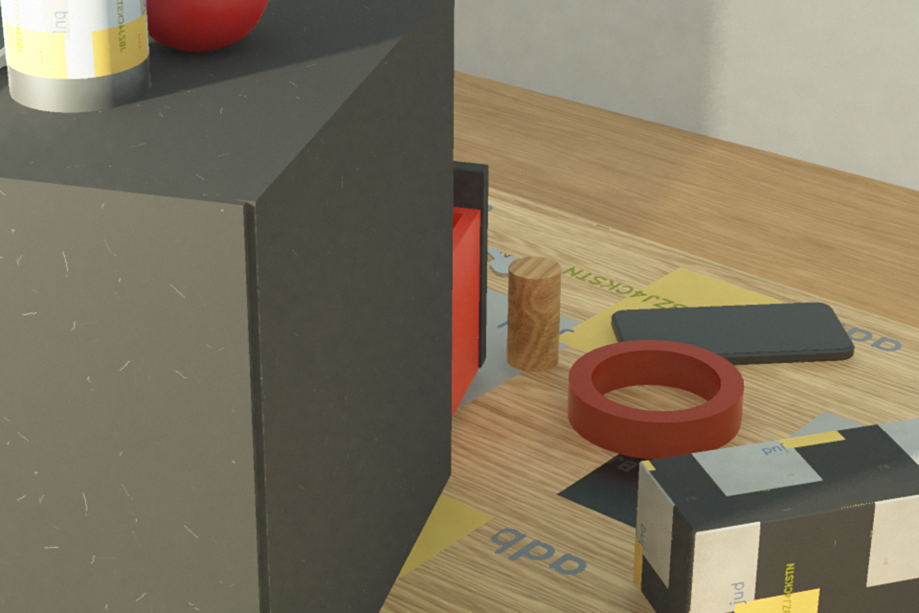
- proximity winner the surface at (898, 171) vs the cylinder near (533, 313): the cylinder near (533, 313)
- Distance (the surface at (599, 218), the phone near (744, 331)): 2.5 m
- the phone near (744, 331) range from camera: 1.3 m
- lens-to-surface at (404, 488) distance: 1.1 m
